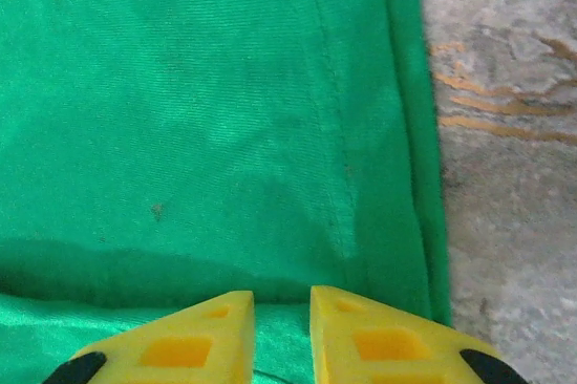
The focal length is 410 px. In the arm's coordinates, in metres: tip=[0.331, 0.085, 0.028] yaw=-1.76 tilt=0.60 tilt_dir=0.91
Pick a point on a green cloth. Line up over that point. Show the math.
Green cloth: at (187, 115)
Where the gripper would land: (306, 285)
Error right in the image ~ -0.036 m
Error up in the image ~ 0.042 m
Image right, in the arm's axes = (cos(yaw), sin(yaw)) = (cos(-1.76), sin(-1.76)) = (-0.188, -0.982)
Image up, in the arm's axes = (-sin(yaw), cos(yaw)) = (0.982, -0.188)
Move = error right * image right + error up * image up = -0.036 * (-0.188, -0.982) + 0.042 * (0.982, -0.188) = (0.048, 0.027) m
New position = tip + move = (0.331, 0.085) + (0.048, 0.027) = (0.379, 0.112) m
Length of the move = sqrt(0.048**2 + 0.027**2) = 0.055 m
Already lined up (within 0.02 m)? 0.055 >= 0.02, so no
